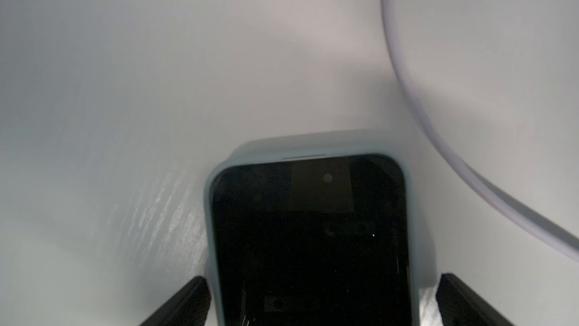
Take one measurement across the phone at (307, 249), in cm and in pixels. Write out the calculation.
Physical size ≈ 7.4 cm
Opposite edges: (211, 254), (409, 244)
Size in the image = √((409 - 211)² + (254 - 244)²) = 198 px
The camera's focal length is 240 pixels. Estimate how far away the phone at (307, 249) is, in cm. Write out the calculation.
Depth = focal length · physical size / size in the image = 240 · 7.4 / 198 = 9.0 cm
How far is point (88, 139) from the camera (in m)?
0.089
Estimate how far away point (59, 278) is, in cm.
9.2
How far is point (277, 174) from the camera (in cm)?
8.8
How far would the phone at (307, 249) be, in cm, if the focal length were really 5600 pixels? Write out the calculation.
Depth = focal length · physical size / size in the image = 5600 · 7.4 / 198 = 209.3 cm
